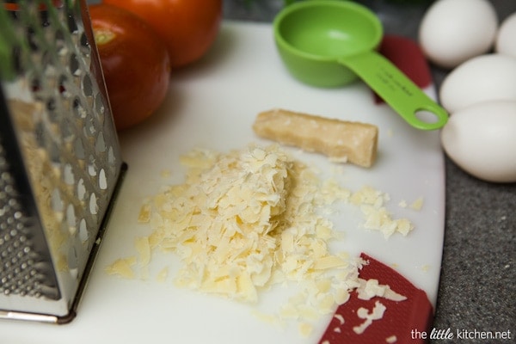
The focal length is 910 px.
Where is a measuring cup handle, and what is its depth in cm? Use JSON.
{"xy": [397, 90], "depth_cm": 51.6}
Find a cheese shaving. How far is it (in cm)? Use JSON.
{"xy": [377, 291], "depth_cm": 43.7}
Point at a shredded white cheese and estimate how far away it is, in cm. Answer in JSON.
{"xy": [259, 230], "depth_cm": 44.5}
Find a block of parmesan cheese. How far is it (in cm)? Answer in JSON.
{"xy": [321, 135], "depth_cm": 50.1}
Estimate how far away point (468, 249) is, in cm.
47.2
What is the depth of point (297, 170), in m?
0.49
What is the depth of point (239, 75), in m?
0.57
